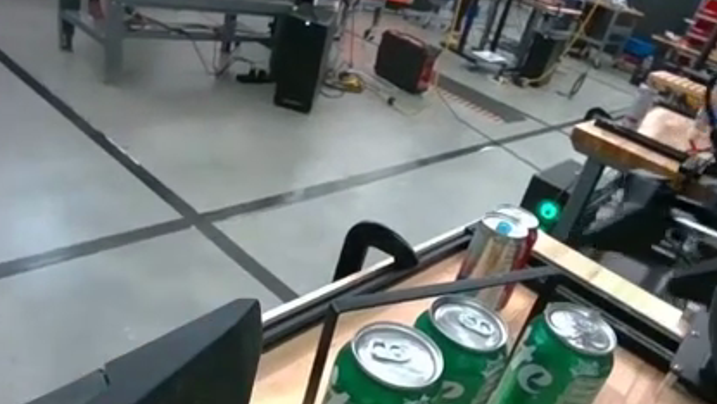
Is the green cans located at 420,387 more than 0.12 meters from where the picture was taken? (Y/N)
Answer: Y
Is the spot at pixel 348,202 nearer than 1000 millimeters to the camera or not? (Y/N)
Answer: N
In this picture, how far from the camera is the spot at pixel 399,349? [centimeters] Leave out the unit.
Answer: 32.2
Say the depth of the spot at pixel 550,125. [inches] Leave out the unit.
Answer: 185.3
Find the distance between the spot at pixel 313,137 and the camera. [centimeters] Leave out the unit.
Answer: 344.0
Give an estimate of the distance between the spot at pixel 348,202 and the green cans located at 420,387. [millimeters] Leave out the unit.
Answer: 2513
